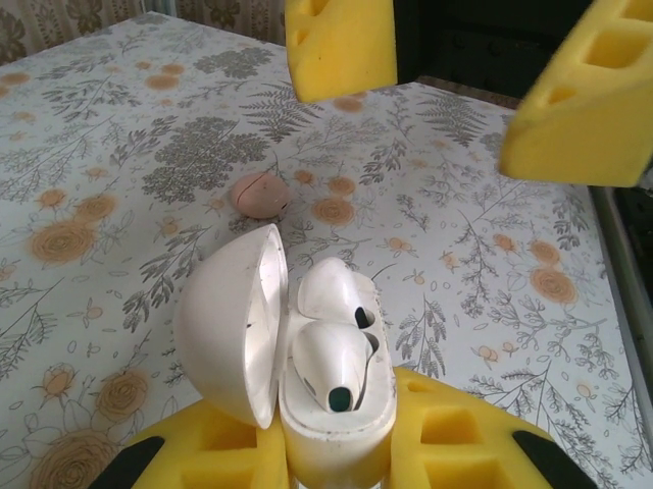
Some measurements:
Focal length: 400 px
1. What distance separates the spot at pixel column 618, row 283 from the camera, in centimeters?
35.3 centimeters.
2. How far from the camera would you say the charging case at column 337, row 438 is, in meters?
0.060 meters.
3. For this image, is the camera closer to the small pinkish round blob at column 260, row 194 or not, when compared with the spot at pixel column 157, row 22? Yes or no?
Yes.
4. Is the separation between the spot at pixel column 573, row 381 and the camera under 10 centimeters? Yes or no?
No.
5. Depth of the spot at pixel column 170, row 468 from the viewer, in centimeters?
5.6 centimeters.
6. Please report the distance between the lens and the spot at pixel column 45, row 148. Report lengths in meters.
0.378 meters.
